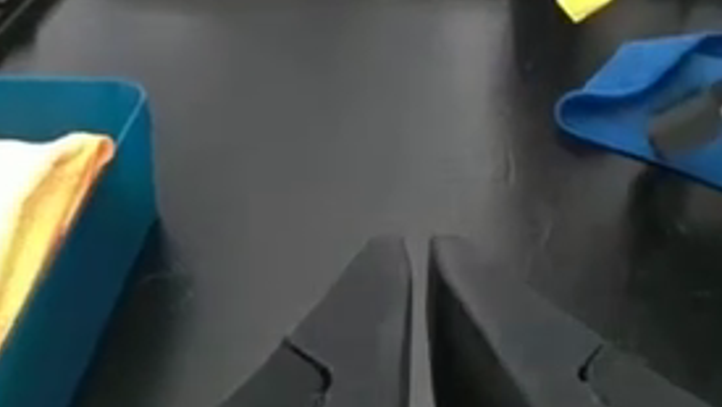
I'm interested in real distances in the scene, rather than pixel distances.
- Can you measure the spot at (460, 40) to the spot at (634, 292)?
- 0.211 m
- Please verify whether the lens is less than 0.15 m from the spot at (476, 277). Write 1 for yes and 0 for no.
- 1
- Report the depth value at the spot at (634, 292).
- 0.358 m
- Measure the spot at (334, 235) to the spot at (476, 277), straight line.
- 0.305 m
